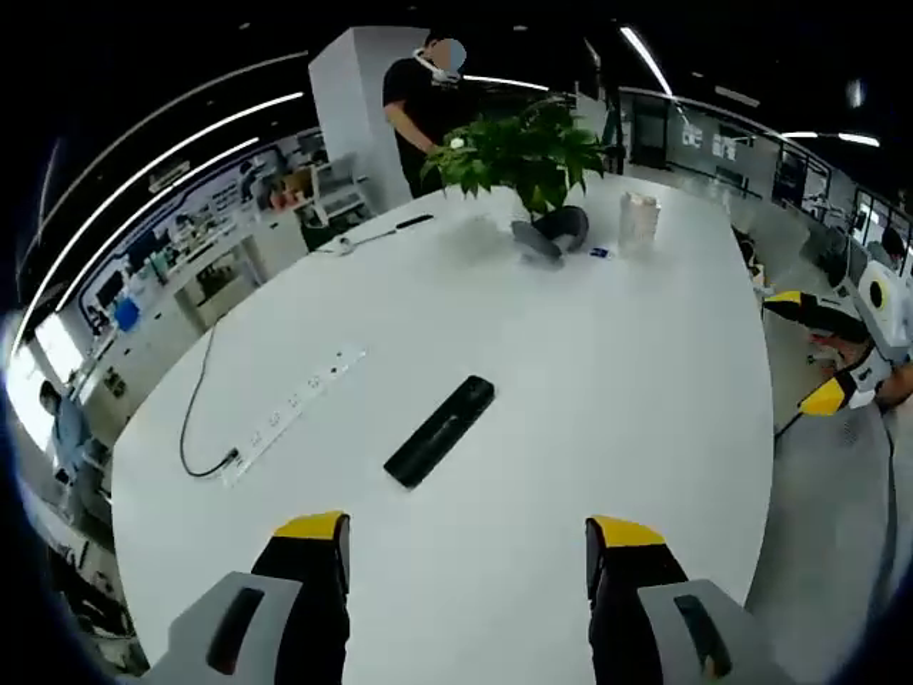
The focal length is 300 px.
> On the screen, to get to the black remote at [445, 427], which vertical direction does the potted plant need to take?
down
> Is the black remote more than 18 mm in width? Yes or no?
yes
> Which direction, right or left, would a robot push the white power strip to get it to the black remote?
right
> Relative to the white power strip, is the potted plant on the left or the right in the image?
right
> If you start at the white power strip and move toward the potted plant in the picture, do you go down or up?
up
